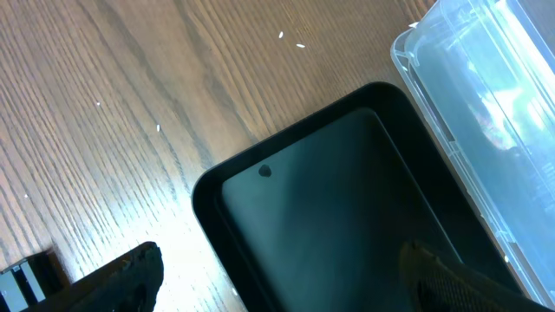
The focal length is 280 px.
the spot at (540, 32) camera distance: 0.256 metres
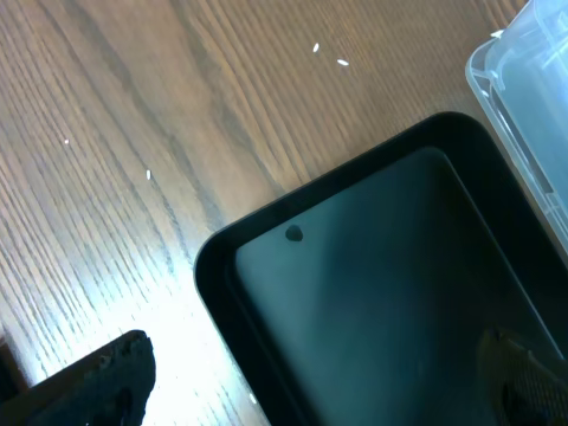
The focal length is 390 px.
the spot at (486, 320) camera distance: 0.245 metres
